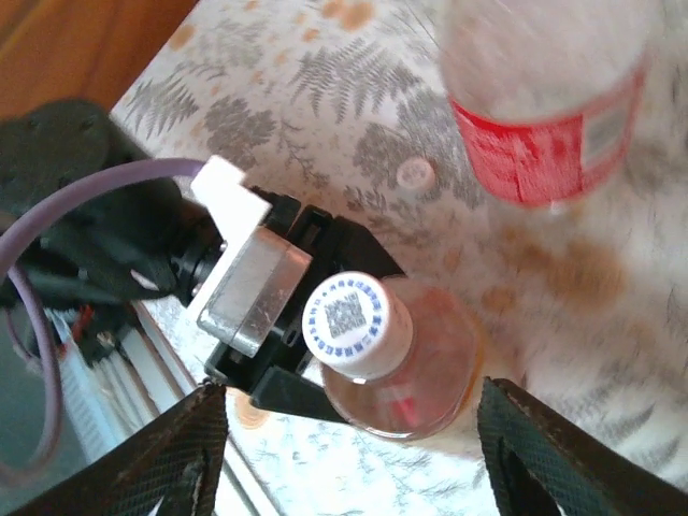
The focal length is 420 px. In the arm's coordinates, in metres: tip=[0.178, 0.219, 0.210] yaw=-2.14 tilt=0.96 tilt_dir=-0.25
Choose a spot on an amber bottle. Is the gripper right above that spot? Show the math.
Amber bottle: at (436, 359)
Spot straight below the gripper: (426, 417)
Offset right in the picture ≈ 0.007 m
Offset up in the picture ≈ 0.019 m
Picture right, in the arm's axes = (cos(yaw), sin(yaw)) = (cos(-2.14), sin(-2.14)) = (-0.539, -0.842)
Picture up, in the arm's axes = (-sin(yaw), cos(yaw)) = (0.842, -0.539)
Move = offset right * picture right + offset up * picture up = 0.007 * (-0.539, -0.842) + 0.019 * (0.842, -0.539) = (0.012, -0.016) m
Goal = tip + move = (0.178, 0.219) + (0.012, -0.016) = (0.190, 0.203) m
Length of the move = sqrt(0.012^2 + (-0.016)^2) = 0.02000 m
Lined up (within 0.02 m)? 0.02000 >= 0.02, so no
